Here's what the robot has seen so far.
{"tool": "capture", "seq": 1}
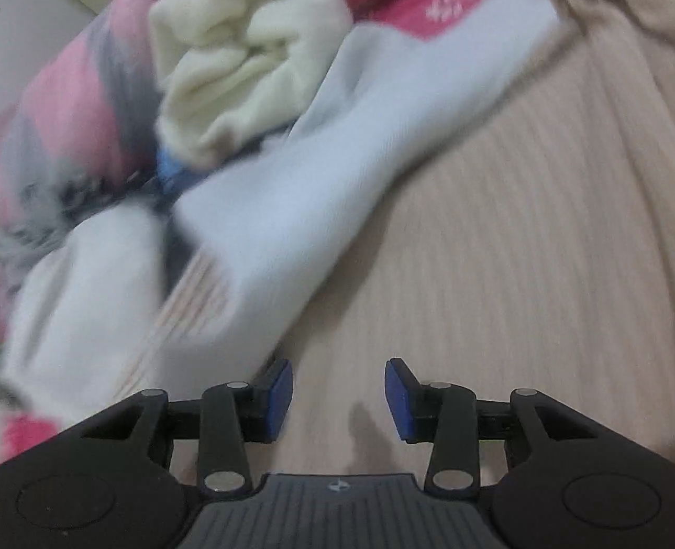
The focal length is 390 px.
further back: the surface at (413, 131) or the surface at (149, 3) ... the surface at (149, 3)
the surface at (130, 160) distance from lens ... 20 inches
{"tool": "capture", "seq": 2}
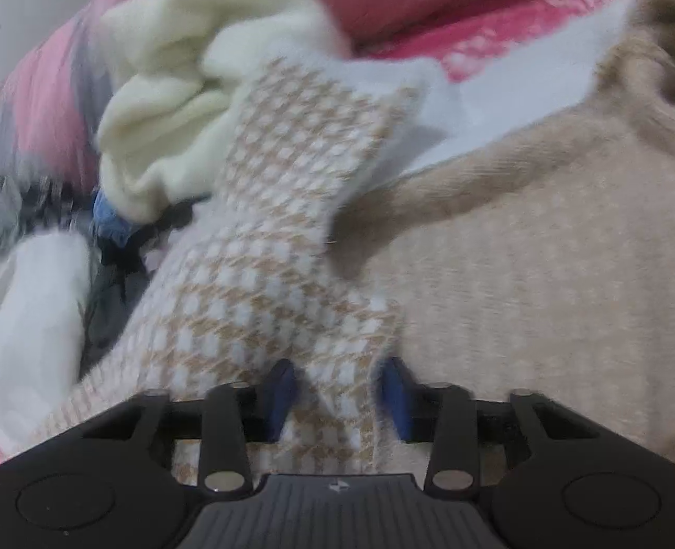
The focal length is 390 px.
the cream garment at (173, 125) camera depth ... 11 inches
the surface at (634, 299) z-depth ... 4 inches
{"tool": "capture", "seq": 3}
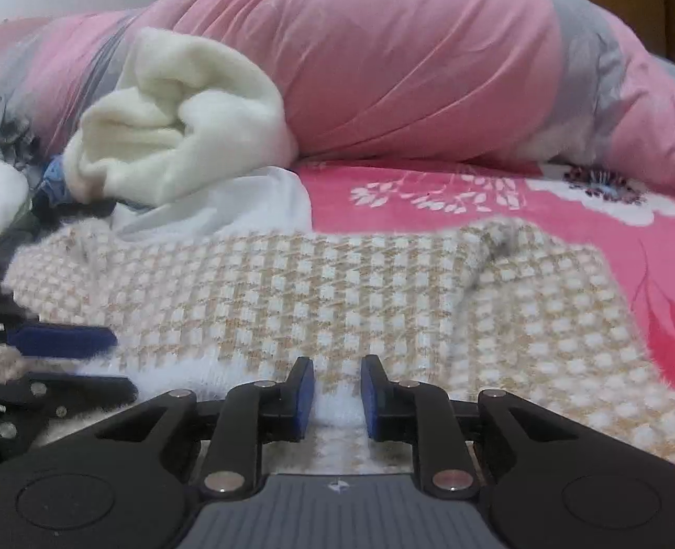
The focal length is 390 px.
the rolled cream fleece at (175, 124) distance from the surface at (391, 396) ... 13 inches
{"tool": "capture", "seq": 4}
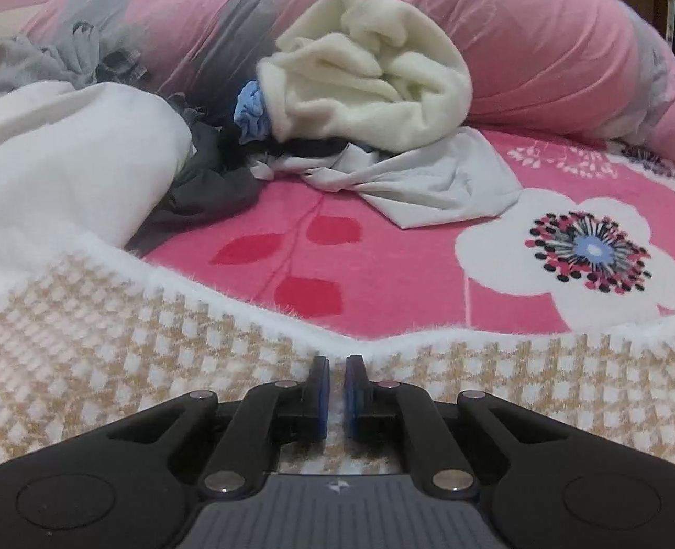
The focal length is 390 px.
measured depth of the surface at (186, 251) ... 12 inches
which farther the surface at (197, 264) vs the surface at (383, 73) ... the surface at (383, 73)
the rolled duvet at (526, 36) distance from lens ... 16 inches
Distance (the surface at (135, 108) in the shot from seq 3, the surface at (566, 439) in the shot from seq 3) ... 16 inches
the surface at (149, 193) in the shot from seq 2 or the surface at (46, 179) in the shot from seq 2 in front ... the surface at (149, 193) in the shot from seq 2
